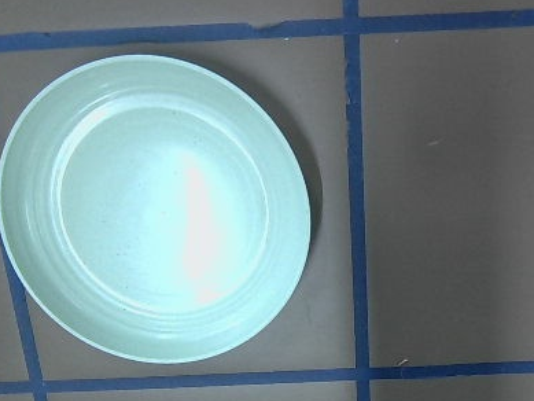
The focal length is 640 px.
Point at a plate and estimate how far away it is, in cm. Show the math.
Position in the image: (151, 198)
Edge pixels: (153, 55), (153, 361)
Span in the image = 361 - 55 = 306 px
Physical span ~ 20.0 cm
Depth = focal length * physical span / span in the image = 640 * 20.0 / 306 = 41.8 cm
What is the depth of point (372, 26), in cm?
39.5
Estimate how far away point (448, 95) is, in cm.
40.7
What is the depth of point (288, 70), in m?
0.403
